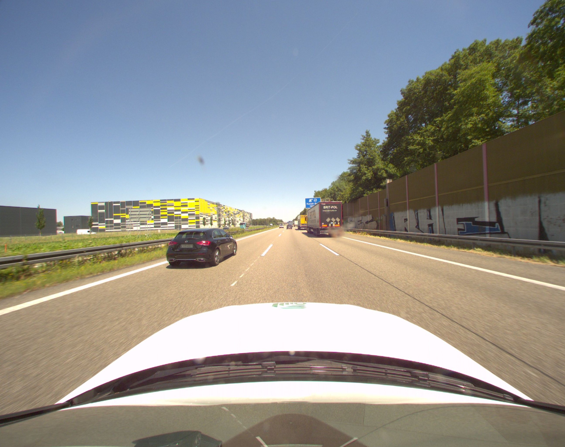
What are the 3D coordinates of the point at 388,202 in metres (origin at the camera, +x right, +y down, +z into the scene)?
(11.78, -2.18, 24.30)

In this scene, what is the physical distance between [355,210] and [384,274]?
121 feet

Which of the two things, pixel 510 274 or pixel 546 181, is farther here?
pixel 546 181

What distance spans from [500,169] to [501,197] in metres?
1.51

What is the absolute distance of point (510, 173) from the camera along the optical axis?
10.9m

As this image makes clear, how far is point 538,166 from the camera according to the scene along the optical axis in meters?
9.69

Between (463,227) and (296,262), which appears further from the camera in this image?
(463,227)

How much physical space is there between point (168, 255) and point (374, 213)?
102 ft

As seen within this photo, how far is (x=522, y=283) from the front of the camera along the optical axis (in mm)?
5138

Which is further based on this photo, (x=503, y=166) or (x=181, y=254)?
(x=503, y=166)

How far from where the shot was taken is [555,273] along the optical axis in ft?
19.8

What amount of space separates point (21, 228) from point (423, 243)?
335 feet

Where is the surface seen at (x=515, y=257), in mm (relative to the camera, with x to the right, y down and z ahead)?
(9406, 1423, 8677)

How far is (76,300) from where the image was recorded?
444 centimetres

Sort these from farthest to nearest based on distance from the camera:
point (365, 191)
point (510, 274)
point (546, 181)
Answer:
point (365, 191) > point (546, 181) > point (510, 274)

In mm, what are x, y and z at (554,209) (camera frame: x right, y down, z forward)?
(11600, -538, 9147)

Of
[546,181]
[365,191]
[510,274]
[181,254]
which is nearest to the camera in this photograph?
[181,254]

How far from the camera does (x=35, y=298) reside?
4532mm

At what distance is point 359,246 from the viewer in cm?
1419

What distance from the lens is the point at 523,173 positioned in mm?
10309

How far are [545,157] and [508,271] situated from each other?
7.11m

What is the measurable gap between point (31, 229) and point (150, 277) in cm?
9649

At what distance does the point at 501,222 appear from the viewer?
451 inches
